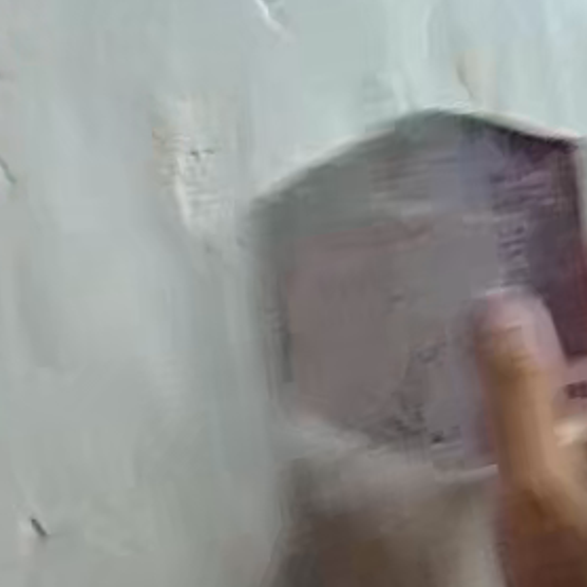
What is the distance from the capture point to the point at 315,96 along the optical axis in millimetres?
354

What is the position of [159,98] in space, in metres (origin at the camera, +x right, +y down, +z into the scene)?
(-0.037, -0.054, 0.335)

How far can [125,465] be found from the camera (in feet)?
1.083

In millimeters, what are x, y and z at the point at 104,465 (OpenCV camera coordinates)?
(-50, 46, 328)

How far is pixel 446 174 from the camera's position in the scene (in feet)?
1.108

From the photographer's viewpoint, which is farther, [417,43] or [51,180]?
[417,43]

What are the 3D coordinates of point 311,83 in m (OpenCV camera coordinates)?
(0.005, -0.062, 0.353)

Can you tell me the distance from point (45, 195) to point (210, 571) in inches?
4.40

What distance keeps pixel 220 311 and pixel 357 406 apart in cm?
4.7

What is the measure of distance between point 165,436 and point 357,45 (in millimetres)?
130

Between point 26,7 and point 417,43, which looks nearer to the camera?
point 26,7

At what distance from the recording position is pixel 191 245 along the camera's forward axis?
33.8 centimetres

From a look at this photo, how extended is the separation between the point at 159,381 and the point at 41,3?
105 millimetres

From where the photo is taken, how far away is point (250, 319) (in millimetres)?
343

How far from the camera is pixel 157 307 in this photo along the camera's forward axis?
0.334 metres

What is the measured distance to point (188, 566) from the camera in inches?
13.16

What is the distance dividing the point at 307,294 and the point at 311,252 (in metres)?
0.012

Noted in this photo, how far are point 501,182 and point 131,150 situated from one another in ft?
0.336

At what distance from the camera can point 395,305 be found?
1.118 feet

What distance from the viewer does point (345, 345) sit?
0.343 metres
